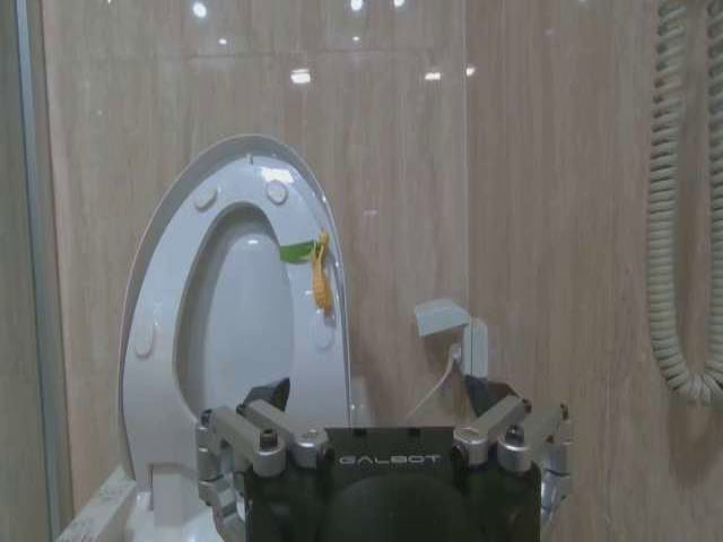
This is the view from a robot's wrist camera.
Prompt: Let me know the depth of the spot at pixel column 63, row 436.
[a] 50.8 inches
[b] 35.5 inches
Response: [b] 35.5 inches

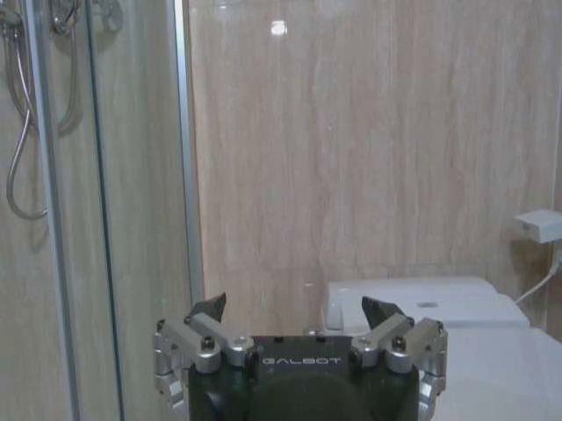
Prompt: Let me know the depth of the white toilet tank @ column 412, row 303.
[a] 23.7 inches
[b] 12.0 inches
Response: [a] 23.7 inches

